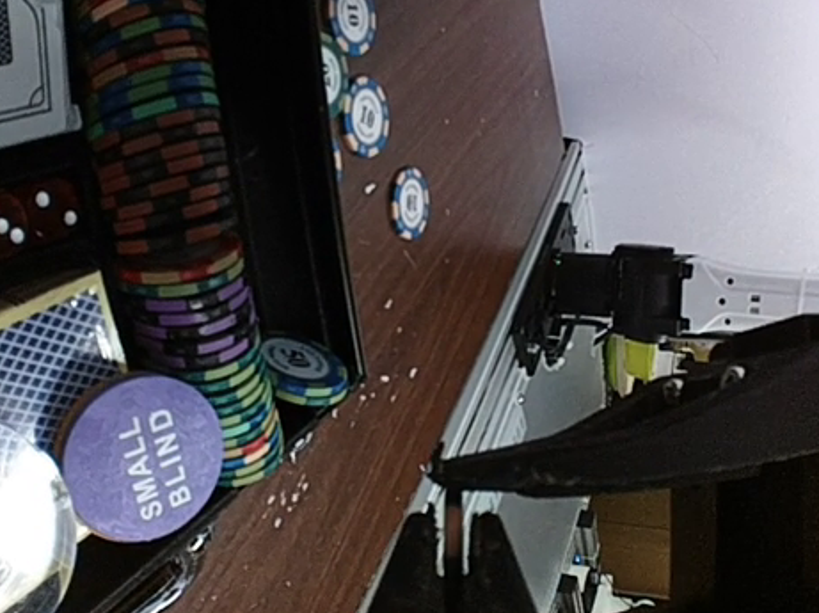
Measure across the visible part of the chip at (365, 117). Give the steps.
True span ≈ 4.0 cm
Endpoints: (365, 77), (365, 157)
Span in pixels = 157 - 77 = 80 px
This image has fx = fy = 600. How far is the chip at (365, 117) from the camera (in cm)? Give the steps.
Depth = focal length * true span / span in pixels = 600 * 4.0 / 80 = 30.0 cm
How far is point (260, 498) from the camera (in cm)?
22.5
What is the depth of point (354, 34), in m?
0.28
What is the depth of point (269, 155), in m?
0.21
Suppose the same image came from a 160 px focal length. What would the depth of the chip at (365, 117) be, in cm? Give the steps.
Depth = focal length * true span / span in pixels = 160 * 4.0 / 80 = 8.0 cm
